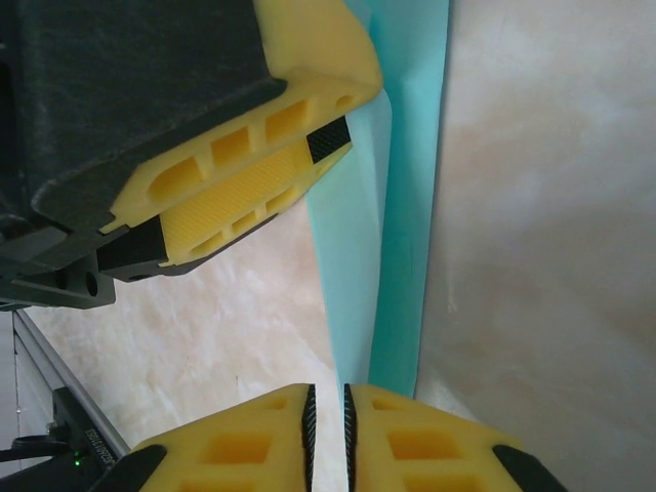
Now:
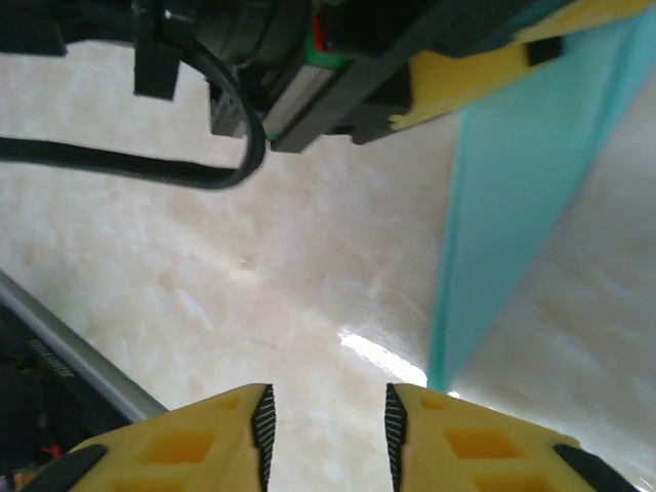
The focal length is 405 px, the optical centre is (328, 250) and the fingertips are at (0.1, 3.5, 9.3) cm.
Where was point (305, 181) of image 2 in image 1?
[213, 289]
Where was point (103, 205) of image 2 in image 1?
[108, 314]
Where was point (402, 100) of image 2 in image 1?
[153, 254]
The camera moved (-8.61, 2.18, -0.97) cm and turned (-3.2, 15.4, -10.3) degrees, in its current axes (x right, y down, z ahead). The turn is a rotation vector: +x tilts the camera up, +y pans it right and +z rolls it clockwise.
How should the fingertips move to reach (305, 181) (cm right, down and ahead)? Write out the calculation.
Match in image 1: (213, 289)
Lens distortion: small
Corrected for the turn = (213, 289) rotated by (3.2, -15.4, 10.3) degrees = (79, 235)
Shift in x = 79 - 305 = -226 px
Pixels from centre = 79 - 328 = -249 px
Depth = (focal length * move right - pixels from centre * move ahead) / shift = (405 * (-8.61) - (-249) * (-0.97)) / (-226) = (-3487.05 - 241.53) / (-226) = -3728.58 / (-226) = 16.5 cm
Right of the camera = (x - centre x) * depth / focal length = (305 - 328) * 16.5 / 405 = -0.9 cm
Down from the camera = (y - centre y) * depth / focal length = (181 - 250) * 16.5 / 405 = -2.8 cm
From the fingertips = (right, down, depth) - fingertips = (-0.9, -2.8, 16.5) - (0.1, 3.5, 9.3) = (-1.0, -6.3, 7.2) cm
If I closed now, would that point be between the fingertips? no
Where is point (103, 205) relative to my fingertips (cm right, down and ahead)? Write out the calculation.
Match in image 1: (108, 314)
Lens distortion: small
Corrected for the turn = (108, 314) rotated by (3.2, -15.4, 10.3) degrees = (-68, 242)
Shift in x = -68 - 103 = -171 px
Pixels from centre = -68 - 328 = -396 px
Depth = (focal length * move right - pixels from centre * move ahead) / shift = (405 * (-8.61) - (-396) * (-0.97)) / (-171) = (-3487.05 - 384.12) / (-171) = -3871.17 / (-171) = 22.6 cm
Right of the camera = (x - centre x) * depth / focal length = (103 - 328) * 22.6 / 405 = -12.6 cm
Down from the camera = (y - centre y) * depth / focal length = (205 - 250) * 22.6 / 405 = -2.5 cm
From the fingertips = (right, down, depth) - fingertips = (-12.6, -2.5, 22.6) - (0.1, 3.5, 9.3) = (-12.7, -6.0, 13.3) cm
If I closed now, would that point be between the fingertips? no
